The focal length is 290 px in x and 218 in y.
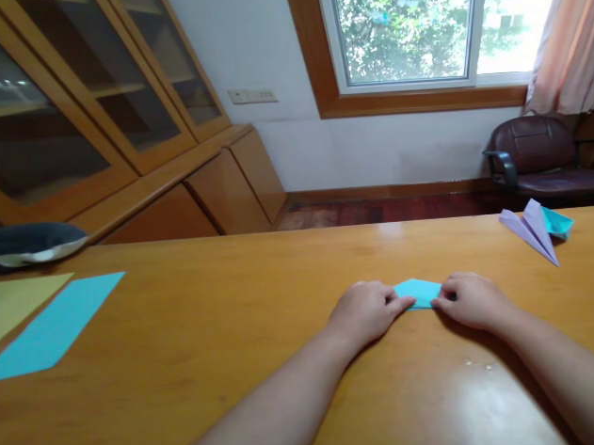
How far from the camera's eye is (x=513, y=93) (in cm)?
124.3

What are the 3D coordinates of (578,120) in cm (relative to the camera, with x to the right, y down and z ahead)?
(151.9, -75.2, 120.1)

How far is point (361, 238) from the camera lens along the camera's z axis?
60.2 centimetres

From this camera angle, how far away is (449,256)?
48.3cm

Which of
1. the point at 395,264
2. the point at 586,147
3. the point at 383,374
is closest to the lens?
the point at 383,374

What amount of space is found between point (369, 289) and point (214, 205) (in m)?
1.052

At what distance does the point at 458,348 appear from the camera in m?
0.345

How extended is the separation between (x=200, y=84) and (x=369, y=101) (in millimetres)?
829

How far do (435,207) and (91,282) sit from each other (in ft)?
5.547

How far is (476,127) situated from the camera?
1.478m

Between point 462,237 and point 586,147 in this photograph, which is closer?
point 462,237

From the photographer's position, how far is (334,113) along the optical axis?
5.324ft

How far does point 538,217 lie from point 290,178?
1711mm

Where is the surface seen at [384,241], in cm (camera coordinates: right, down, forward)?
(17.1, 5.3, 56.9)

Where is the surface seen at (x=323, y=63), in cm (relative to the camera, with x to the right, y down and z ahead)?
(12.3, -104.4, 142.6)

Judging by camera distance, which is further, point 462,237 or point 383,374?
point 462,237

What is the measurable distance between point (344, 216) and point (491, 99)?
1.278 metres

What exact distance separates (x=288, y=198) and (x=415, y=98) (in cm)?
117.8

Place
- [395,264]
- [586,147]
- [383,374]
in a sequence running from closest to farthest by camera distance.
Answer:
[383,374] < [395,264] < [586,147]

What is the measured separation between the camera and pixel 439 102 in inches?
55.78

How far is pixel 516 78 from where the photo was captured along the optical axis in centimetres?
121.0

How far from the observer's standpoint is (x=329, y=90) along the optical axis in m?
1.525
